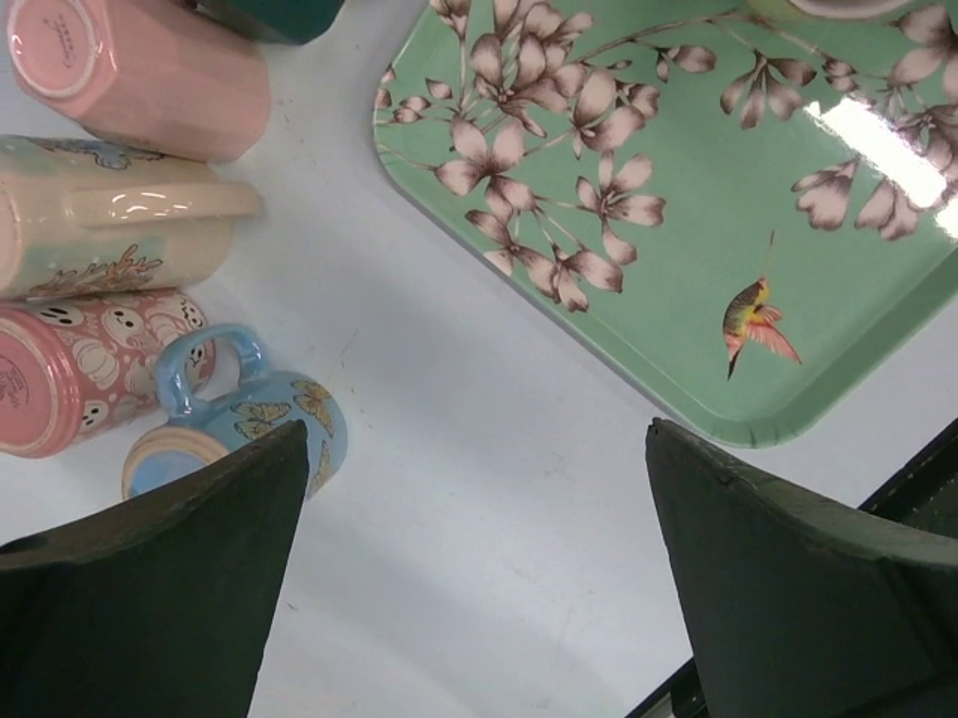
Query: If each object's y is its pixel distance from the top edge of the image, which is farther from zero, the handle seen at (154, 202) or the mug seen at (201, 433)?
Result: the mug
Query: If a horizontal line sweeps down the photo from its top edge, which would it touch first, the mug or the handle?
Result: the handle
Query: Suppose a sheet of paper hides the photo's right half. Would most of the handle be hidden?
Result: no
